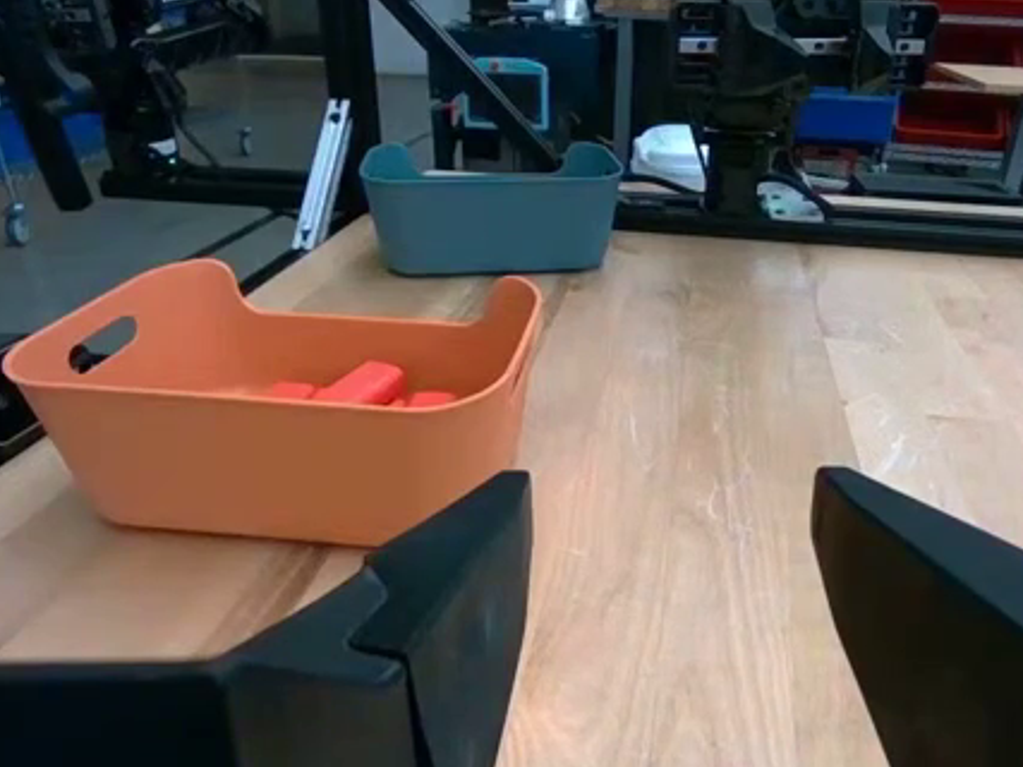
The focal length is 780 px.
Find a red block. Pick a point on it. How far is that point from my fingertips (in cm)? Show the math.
Where the fingertips would meet: pixel (679, 500), depth ≈ 10.9 cm
Red block: pixel (367, 387), depth ≈ 38.8 cm
Ahead = object depth - fingertip depth = 38.8 - 10.9 = 27.9 cm
Right of the fingertips ≈ -12.9 cm
Down from the fingertips ≈ -0.9 cm
Straight-line distance = sqrt(ahead^2 + right^2 + down^2) = sqrt(27.9^2 + (-12.9)^2 + (-0.9)^2) = 30.8 cm
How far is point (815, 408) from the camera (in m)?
0.447
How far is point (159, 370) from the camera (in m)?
0.393
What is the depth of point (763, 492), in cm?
37.3
